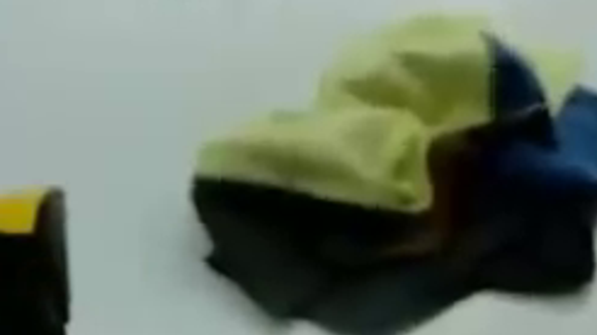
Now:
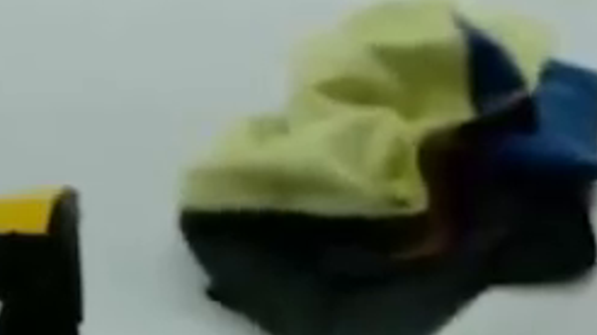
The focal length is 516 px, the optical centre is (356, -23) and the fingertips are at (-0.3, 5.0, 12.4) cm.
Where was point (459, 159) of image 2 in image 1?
[469, 164]
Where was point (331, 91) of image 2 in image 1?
[354, 89]
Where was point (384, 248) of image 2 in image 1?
[379, 242]
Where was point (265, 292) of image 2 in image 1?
[262, 267]
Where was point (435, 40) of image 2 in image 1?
[461, 52]
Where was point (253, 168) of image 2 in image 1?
[268, 146]
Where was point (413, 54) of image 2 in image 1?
[439, 65]
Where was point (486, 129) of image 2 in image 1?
[499, 137]
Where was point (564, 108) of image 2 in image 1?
[583, 130]
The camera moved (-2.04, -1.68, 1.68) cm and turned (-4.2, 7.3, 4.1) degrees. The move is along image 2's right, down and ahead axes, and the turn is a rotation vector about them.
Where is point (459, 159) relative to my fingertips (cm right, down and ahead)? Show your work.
In image 1: (469, 164)
Lens distortion: large, but it has little effect on this depth
Without the rotation = (469, 164) rotated by (4.2, -7.3, -4.1) degrees = (411, 113)
Shift in x = 411 - 459 = -48 px
Pixels from centre = 411 - 356 = 55 px
Depth = (focal length * move right - pixels from centre * move ahead) / shift = (516 * (-2.04) - 55 * 1.68) / (-48) = (-1052.64 - 92.4) / (-48) = -1145.04 / (-48) = 23.9 cm
Right of the camera ≈ 5.1 cm
Down from the camera ≈ 8.9 cm
From the fingertips = (right, down, depth) - fingertips = (5.1, 8.9, 23.9) - (-0.3, 5.0, 12.4) = (5.4, 3.9, 11.5) cm
Between the fingers? no
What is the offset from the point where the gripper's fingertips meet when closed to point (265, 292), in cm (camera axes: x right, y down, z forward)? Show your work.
In image 1: (262, 267)
Lens distortion: too large to triangulate
Depth ≈ 19.0 cm
Right of the camera ≈ -3.9 cm
Down from the camera ≈ 13.6 cm
From the fingertips = (right, down, depth) - fingertips = (-3.9, 13.6, 19.0) - (-0.3, 5.0, 12.4) = (-3.6, 8.6, 6.6) cm
Between the fingers? no
